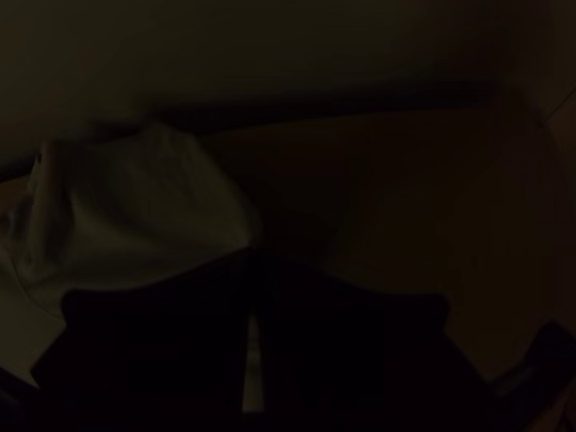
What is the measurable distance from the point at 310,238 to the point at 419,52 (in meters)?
0.152

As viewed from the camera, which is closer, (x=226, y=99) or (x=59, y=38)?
(x=59, y=38)

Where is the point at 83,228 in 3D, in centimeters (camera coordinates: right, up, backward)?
(-11.3, -1.0, -12.3)

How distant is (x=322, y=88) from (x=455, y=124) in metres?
0.106

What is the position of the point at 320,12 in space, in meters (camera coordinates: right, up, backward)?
(0.021, 0.108, -0.118)

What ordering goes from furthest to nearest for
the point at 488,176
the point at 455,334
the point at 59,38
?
1. the point at 488,176
2. the point at 455,334
3. the point at 59,38

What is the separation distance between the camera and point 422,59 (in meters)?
0.163

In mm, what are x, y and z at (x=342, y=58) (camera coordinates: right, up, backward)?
(38, 101, -156)

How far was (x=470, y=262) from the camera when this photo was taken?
0.149 metres

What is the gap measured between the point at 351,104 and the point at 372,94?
0.020 m

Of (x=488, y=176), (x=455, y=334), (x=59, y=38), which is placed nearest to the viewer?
(x=59, y=38)

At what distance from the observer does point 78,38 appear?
0.297ft

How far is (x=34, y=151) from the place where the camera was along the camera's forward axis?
16.4 centimetres

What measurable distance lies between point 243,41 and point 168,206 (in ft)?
0.328

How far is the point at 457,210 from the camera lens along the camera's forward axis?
15.6 centimetres

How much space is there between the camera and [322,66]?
0.163 metres

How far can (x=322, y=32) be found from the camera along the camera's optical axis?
0.132 metres

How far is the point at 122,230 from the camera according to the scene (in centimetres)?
12.3

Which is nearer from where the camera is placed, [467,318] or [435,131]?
[467,318]

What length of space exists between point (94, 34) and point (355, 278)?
0.640 feet

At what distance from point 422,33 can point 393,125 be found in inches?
2.74

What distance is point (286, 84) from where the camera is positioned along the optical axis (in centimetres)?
17.3

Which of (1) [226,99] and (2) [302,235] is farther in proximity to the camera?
(1) [226,99]
